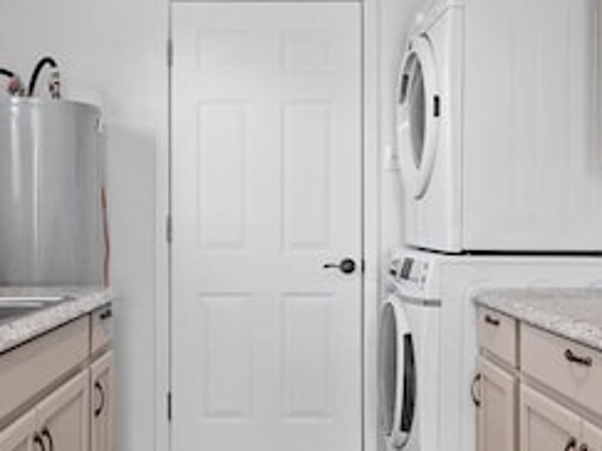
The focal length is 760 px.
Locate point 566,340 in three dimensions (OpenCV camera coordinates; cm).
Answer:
(60, 26, 174)

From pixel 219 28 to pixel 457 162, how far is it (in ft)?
4.22

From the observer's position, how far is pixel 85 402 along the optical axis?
220cm

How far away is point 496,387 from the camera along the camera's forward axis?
2.23 meters

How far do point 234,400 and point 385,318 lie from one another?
0.77 meters

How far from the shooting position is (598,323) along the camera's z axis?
5.40 ft

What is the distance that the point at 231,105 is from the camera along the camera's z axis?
3215 millimetres

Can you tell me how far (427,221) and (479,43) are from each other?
24.7 inches

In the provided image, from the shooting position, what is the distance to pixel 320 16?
3.22 metres

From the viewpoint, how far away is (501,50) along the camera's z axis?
249 centimetres

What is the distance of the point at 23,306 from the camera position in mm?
2009

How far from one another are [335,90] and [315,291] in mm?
860

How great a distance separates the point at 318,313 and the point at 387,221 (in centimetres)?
49

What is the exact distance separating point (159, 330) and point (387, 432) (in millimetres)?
1040

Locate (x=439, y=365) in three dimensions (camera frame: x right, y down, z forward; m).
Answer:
(0.45, 0.45, 2.46)

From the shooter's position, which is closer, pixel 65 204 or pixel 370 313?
pixel 65 204

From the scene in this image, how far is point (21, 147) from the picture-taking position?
8.77 feet

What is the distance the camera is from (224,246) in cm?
322

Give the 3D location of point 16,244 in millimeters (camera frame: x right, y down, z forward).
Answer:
(-1026, 67, 2675)

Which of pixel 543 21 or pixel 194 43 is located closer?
pixel 543 21
